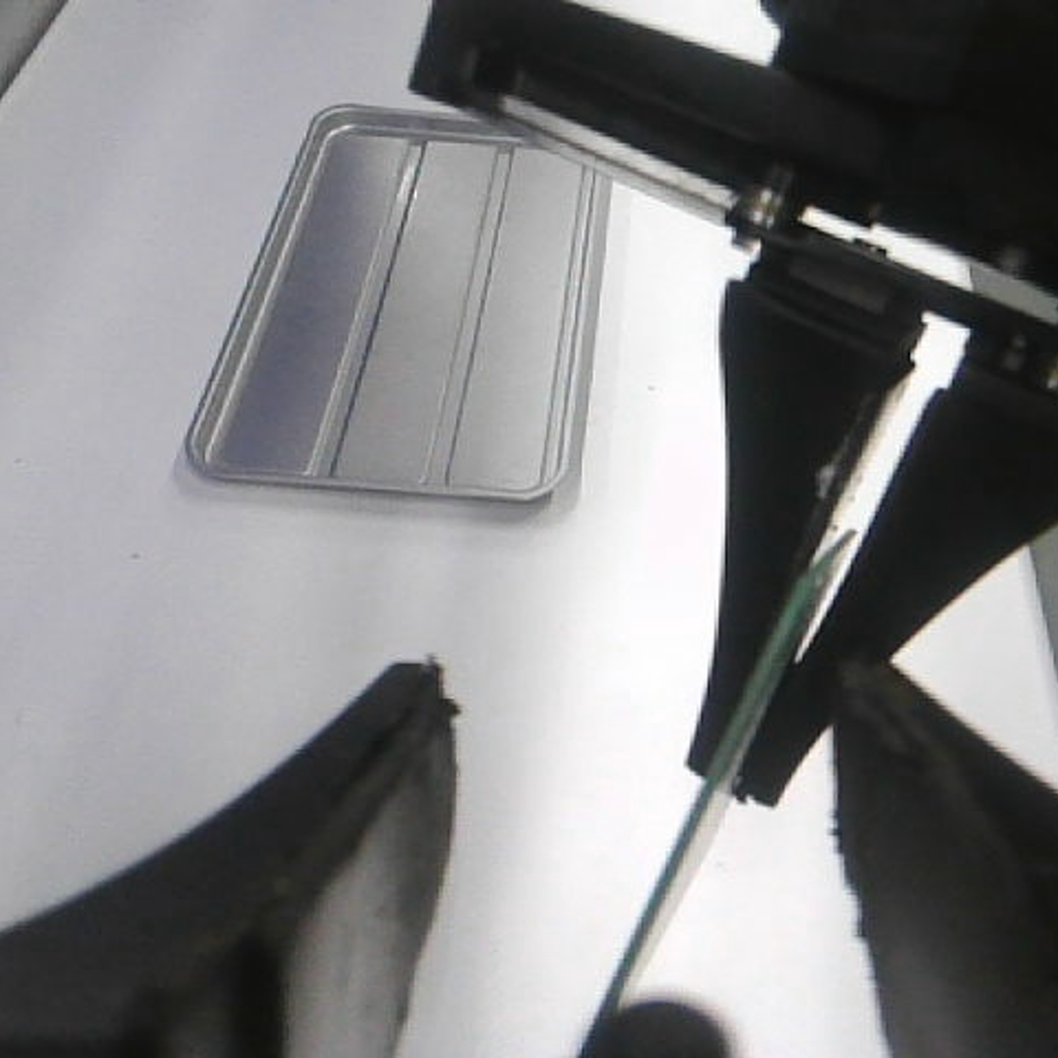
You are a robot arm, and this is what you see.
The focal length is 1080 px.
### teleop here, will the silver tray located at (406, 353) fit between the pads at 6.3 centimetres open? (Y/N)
N

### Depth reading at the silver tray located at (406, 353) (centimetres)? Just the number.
45.9

